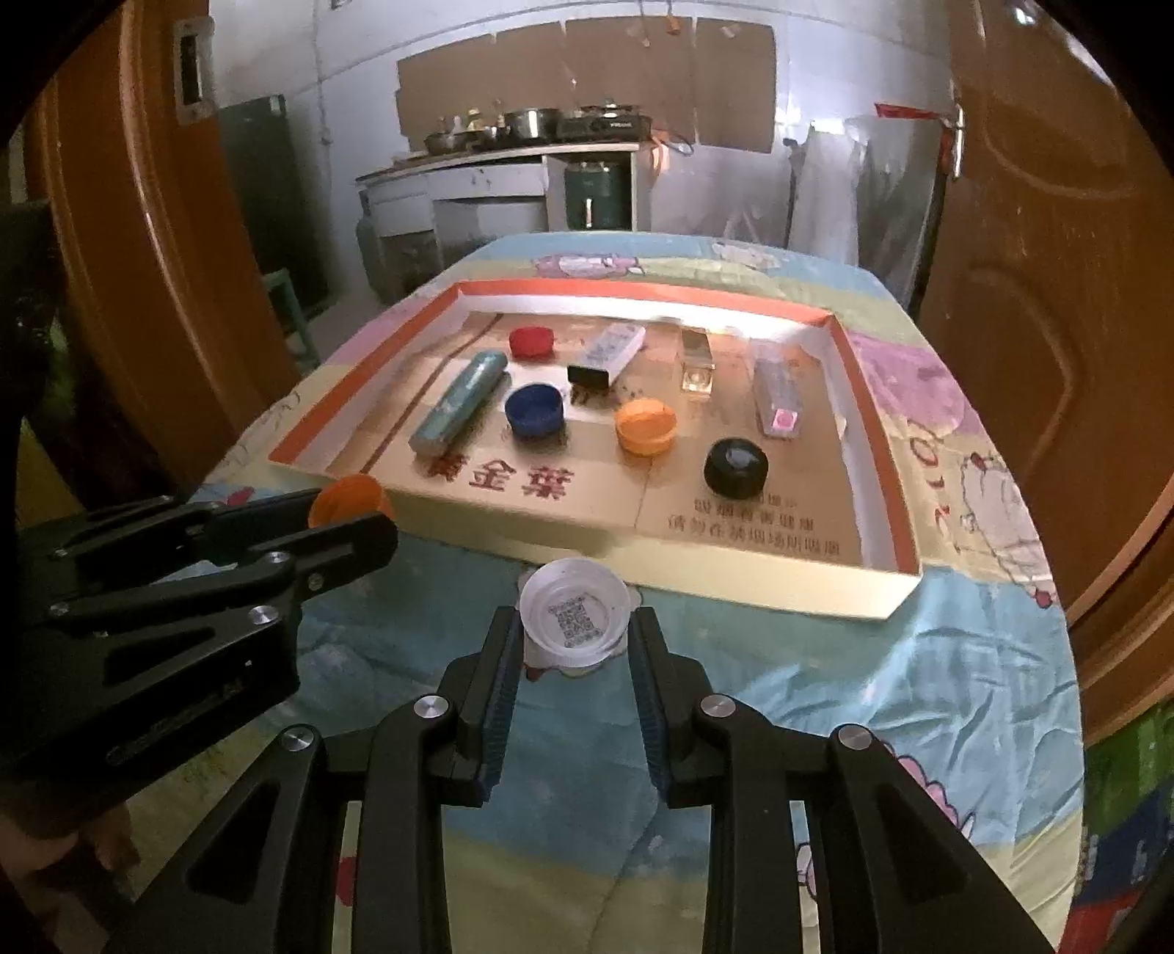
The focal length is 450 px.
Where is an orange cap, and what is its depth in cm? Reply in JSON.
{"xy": [350, 497], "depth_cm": 14.4}
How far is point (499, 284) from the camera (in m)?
0.329
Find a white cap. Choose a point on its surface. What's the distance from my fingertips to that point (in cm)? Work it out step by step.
Where the fingertips would meet: at (582, 627), depth ~ 12.9 cm
White cap: at (573, 609), depth ~ 12.9 cm
Forward = object depth - fingertip depth = 12.9 - 12.9 = 0.0 cm
Right of the fingertips ~ -0.3 cm
Down from the fingertips ~ -0.6 cm
Distance = sqrt(forward**2 + right**2 + down**2) = sqrt(0.0**2 + (-0.3)**2 + (-0.6)**2) = 0.7 cm
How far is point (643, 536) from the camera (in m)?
0.149
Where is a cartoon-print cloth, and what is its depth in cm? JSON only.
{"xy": [880, 696], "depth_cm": 12.7}
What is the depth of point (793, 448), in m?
0.217
